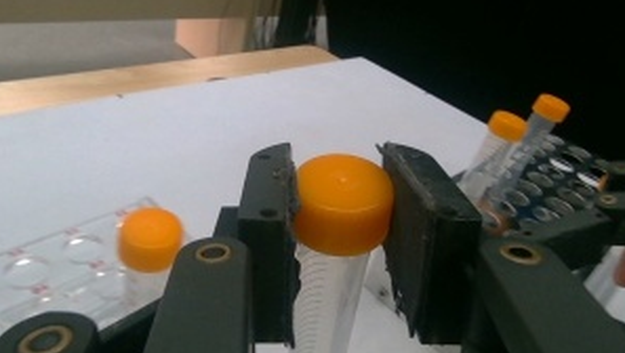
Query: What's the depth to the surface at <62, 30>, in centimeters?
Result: 215.9 centimeters
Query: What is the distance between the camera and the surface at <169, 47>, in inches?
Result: 90.1 inches
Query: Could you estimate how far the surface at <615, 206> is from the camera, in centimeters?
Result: 17.5 centimeters
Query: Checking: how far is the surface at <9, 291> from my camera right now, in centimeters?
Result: 17.3 centimeters
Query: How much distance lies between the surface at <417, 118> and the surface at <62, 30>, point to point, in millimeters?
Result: 2176 millimeters
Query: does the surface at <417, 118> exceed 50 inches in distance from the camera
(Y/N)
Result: N
